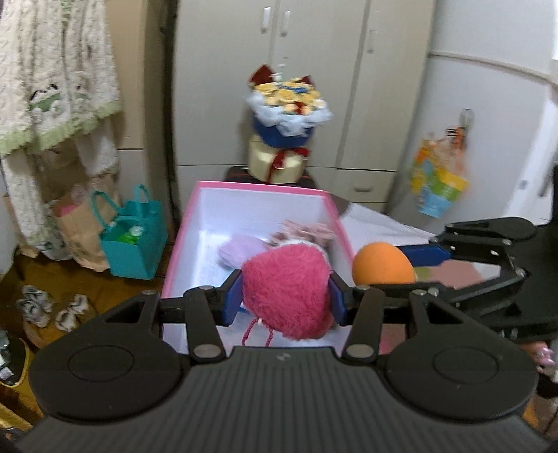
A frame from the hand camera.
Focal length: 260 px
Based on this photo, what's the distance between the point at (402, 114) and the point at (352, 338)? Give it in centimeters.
122.4
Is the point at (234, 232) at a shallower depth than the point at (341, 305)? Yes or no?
no
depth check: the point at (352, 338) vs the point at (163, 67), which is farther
point at (163, 67)
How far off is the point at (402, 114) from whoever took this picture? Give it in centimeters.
104.8
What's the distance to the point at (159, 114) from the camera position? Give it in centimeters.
107.9
